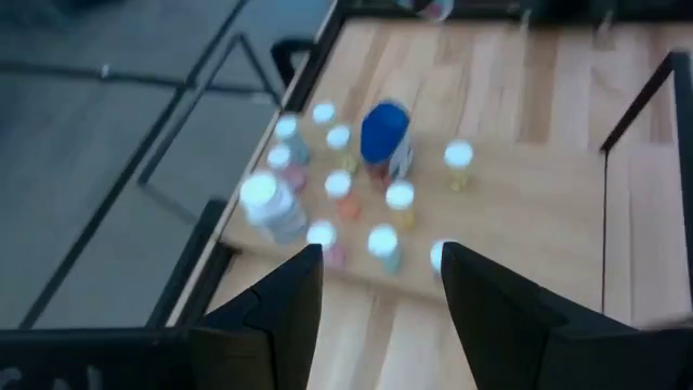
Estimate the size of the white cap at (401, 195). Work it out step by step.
Real span ≈ 2.6 cm
Opposite edges: (386, 195), (414, 195)
Span in pixels = 414 − 386 = 28 px
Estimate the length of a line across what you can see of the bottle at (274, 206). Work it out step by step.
Real span ≈ 5.3 cm
Opposite edges: (249, 223), (292, 195)
Span in pixels = √((292 − 249)² + (223 − 195)²) = 51 px
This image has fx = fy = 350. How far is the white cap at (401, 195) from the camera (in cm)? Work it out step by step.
Depth = focal length × real span ÷ span in pixels = 350 × 2.6 ÷ 28 = 32.5 cm
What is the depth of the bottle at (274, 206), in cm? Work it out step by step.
Depth = focal length × real span ÷ span in pixels = 350 × 5.3 ÷ 51 = 36.4 cm
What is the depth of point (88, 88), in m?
2.23
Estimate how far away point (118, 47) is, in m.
2.39
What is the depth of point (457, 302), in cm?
9.3
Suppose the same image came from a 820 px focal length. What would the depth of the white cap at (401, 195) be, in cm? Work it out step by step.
Depth = focal length × real span ÷ span in pixels = 820 × 2.6 ÷ 28 = 76.1 cm
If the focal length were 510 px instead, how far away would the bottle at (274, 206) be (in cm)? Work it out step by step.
Depth = focal length × real span ÷ span in pixels = 510 × 5.3 ÷ 51 = 53.0 cm
